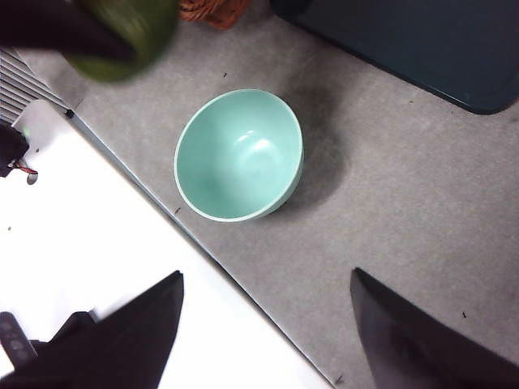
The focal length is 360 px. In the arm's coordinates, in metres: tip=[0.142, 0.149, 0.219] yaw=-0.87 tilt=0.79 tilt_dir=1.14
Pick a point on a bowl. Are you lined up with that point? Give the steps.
Bowl: pixel (239, 156)
Spot straight below the gripper: (359, 304)
Gap right in the image ~ -0.106 m
Gap up in the image ~ 0.140 m
Image right, in the arm's axes = (cos(yaw), sin(yaw)) = (cos(-0.87), sin(-0.87)) = (0.645, -0.764)
Image up, in the arm's axes = (-sin(yaw), cos(yaw)) = (0.764, 0.645)
Move = gap right * image right + gap up * image up = -0.106 * (0.645, -0.764) + 0.140 * (0.764, 0.645) = (0.039, 0.171) m
New position = tip + move = (0.142, 0.149) + (0.039, 0.171) = (0.181, 0.320) m
Length of the move = sqrt(0.039**2 + 0.171**2) = 0.175 m
Lined up (within 0.02 m)? 0.175 >= 0.02, so no
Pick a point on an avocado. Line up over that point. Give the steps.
Avocado: pixel (130, 36)
Spot straight below the gripper: (359, 304)
Gap right in the image ~ -0.046 m
Gap up in the image ~ 0.090 m
Image right, in the arm's axes = (cos(yaw), sin(yaw)) = (cos(-0.87), sin(-0.87)) = (0.645, -0.764)
Image up, in the arm's axes = (-sin(yaw), cos(yaw)) = (0.764, 0.645)
Move = gap right * image right + gap up * image up = -0.046 * (0.645, -0.764) + 0.090 * (0.764, 0.645) = (0.039, 0.093) m
New position = tip + move = (0.142, 0.149) + (0.039, 0.093) = (0.181, 0.242) m
Length of the move = sqrt(0.039**2 + 0.093**2) = 0.101 m
Lined up already (within 0.02 m)? 0.101 >= 0.02, so no
